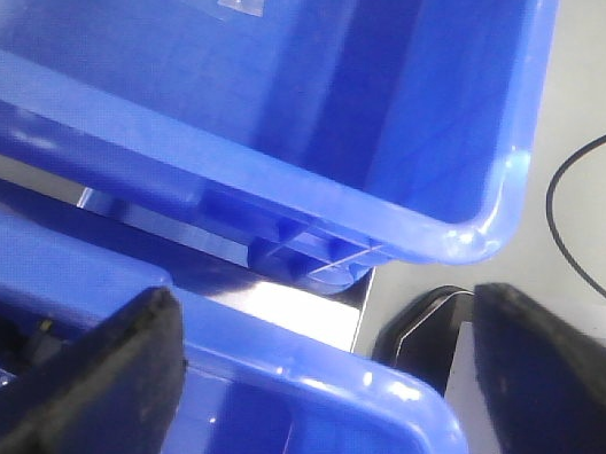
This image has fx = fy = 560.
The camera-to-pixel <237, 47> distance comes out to 36.8 cm.
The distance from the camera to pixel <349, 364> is 17.7 cm.
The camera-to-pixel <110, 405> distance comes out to 8.3 cm.
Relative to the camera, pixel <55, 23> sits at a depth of 33.6 cm.
